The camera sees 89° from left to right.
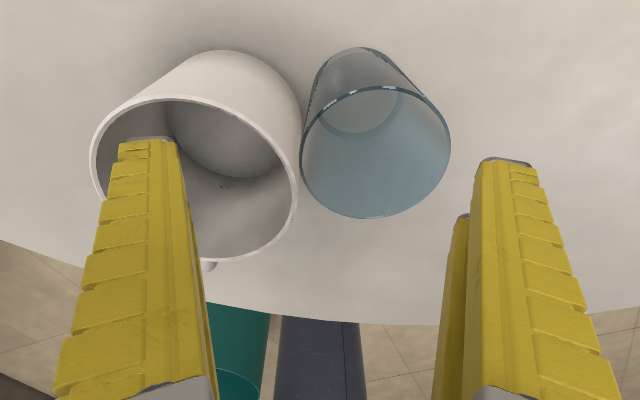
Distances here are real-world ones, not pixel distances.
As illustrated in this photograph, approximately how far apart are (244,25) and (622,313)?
2.240 m

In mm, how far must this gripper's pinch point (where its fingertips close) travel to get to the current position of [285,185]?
71

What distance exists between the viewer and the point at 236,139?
0.779ft

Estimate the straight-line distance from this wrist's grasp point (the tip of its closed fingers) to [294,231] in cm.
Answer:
15.9

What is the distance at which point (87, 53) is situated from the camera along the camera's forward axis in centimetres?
20.8

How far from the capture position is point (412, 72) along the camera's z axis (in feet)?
0.705

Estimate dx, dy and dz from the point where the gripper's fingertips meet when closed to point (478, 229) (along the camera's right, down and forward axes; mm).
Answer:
(46, 14, -46)

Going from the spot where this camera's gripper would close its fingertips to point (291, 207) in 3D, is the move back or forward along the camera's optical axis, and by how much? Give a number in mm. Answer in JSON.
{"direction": "forward", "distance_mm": 21}

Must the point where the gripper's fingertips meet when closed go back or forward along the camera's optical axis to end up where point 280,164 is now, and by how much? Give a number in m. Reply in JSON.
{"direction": "forward", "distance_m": 0.102}

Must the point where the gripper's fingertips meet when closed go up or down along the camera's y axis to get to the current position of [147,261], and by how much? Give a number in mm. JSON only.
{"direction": "down", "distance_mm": 20}

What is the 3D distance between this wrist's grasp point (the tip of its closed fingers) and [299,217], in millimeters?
146

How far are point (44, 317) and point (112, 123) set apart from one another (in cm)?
211.0

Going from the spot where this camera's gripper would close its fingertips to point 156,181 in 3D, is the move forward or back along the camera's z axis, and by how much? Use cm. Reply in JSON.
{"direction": "back", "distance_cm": 4.3}

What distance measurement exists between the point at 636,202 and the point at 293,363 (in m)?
0.461

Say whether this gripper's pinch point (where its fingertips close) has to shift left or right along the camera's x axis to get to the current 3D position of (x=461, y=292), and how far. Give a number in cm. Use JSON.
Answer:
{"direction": "right", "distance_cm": 4.7}

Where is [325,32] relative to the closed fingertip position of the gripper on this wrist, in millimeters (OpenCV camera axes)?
(0, -98, 54)

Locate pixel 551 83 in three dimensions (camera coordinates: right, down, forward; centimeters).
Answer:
(15.5, -7.8, 21.9)

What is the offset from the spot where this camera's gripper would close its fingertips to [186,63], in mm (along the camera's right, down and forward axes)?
(-78, -71, 35)

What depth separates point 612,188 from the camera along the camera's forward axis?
10.66 inches

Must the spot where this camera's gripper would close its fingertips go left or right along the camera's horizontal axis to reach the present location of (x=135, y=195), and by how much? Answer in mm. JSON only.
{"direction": "left", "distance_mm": 58}
